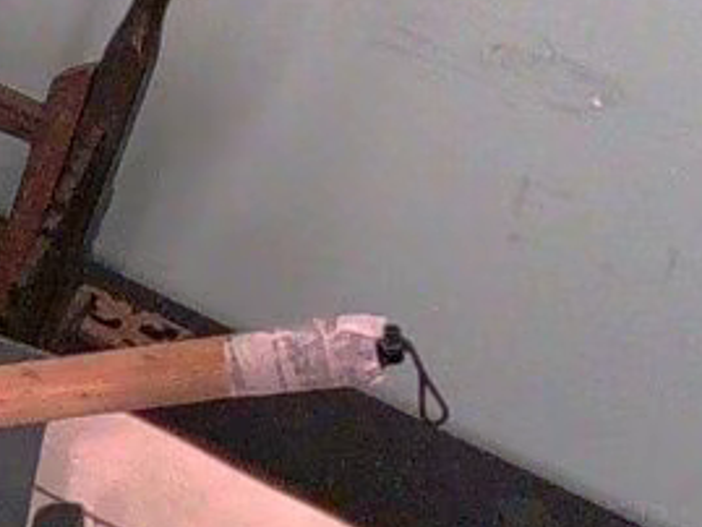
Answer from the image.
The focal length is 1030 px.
So which is further, point (197,150) or point (194,343)? My answer is point (197,150).
Need the farther of the brush located at (45,390) and point (463,262) from the camera. I think point (463,262).
How far apart are the brush located at (45,390) and point (463,262) in real space, point to point? approx 24.4 cm
Tell me the distance from the camera to point (611,155). It's about 40.1 cm away.
Depth estimate for point (687,63), please. The camera is 38.4 cm from point (687,63).
What's the depth to point (186,468)? 35.8 cm from the camera.
